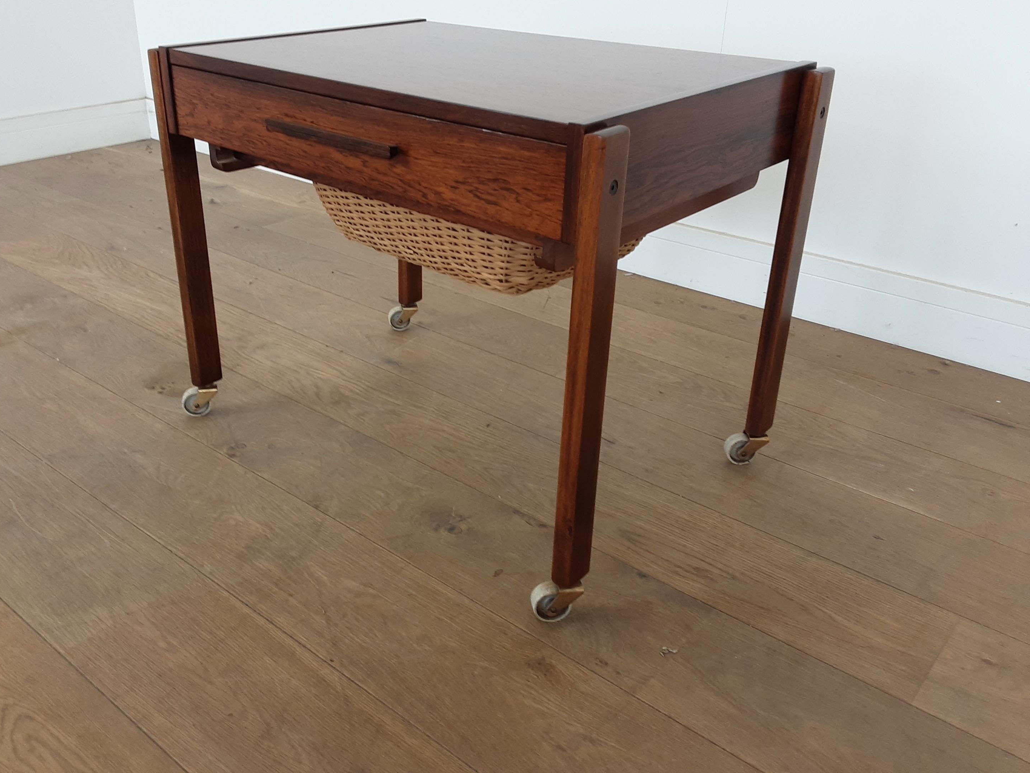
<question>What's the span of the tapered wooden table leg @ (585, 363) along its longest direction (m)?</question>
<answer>0.5 m, roughly.</answer>
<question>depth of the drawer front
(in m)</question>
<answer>Maybe 1.4 m.</answer>
